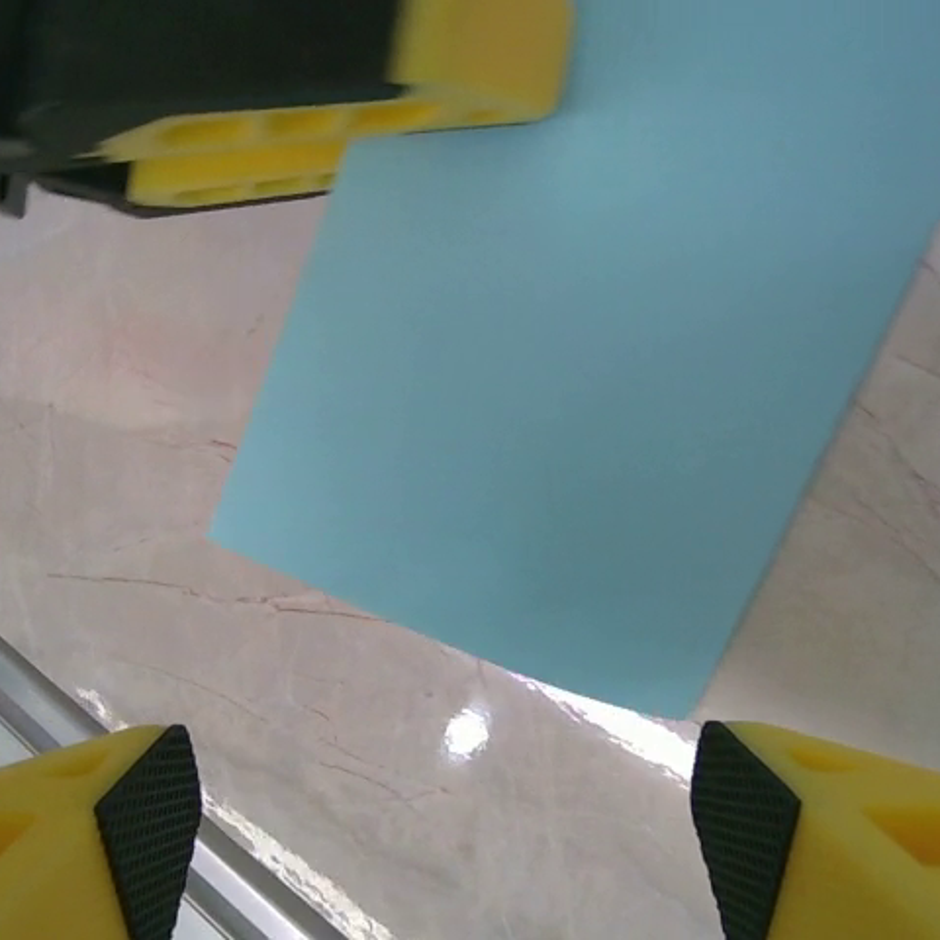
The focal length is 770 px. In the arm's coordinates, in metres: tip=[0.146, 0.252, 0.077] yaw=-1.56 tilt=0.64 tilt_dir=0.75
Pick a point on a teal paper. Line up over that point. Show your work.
Teal paper: pixel (582, 337)
Going straight down, the gripper lands at: (584, 655)
Offset right in the picture ≈ 0.007 m
Offset up in the picture ≈ 0.056 m
Picture right, in the arm's axes = (cos(yaw), sin(yaw)) = (cos(-1.56), sin(-1.56)) = (0.011, -1.000)
Picture up, in the arm's axes = (-sin(yaw), cos(yaw)) = (1.000, 0.011)
Move = offset right × picture right + offset up × picture up = 0.007 × (0.011, -1.000) + 0.056 × (1.000, 0.011) = (0.056, -0.006) m
New position = tip + move = (0.146, 0.252) + (0.056, -0.006) = (0.202, 0.246) m
Distance to move = √(0.056² + (-0.006)²) = 0.056 m
Already lined up (within 0.02 m)? 0.056 ≥ 0.02, so no
